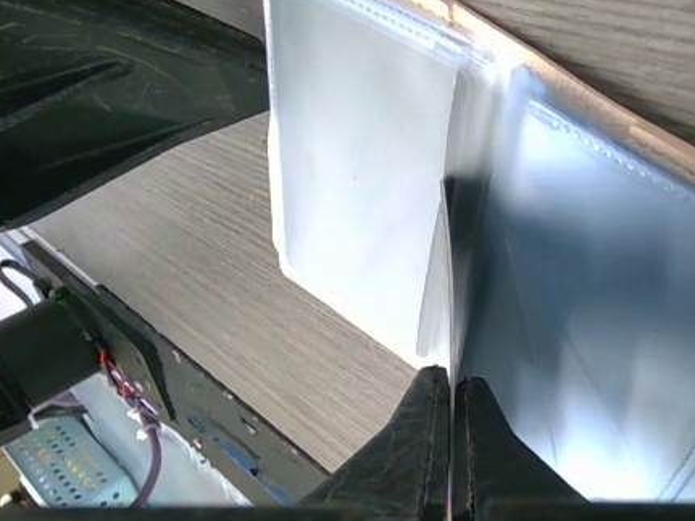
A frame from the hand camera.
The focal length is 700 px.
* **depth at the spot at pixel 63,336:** 50.8 cm
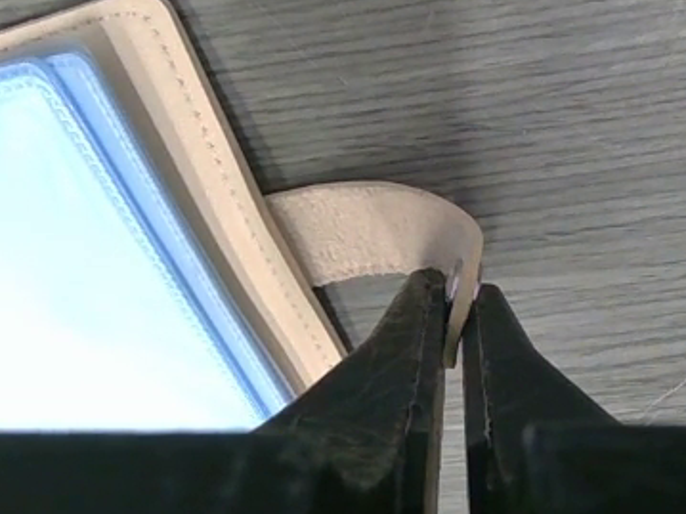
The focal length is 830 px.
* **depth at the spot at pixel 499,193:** 14.8 cm
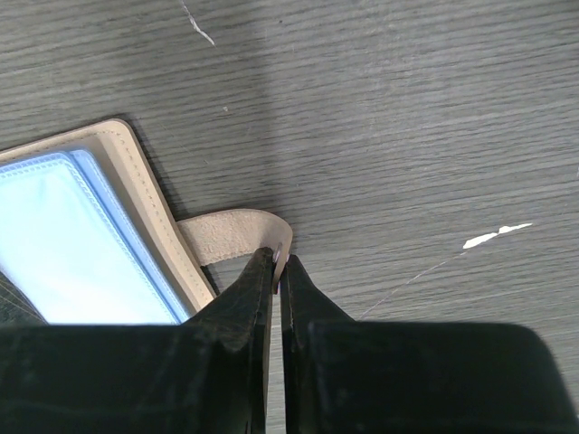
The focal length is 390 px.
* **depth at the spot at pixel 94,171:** 12.4 cm
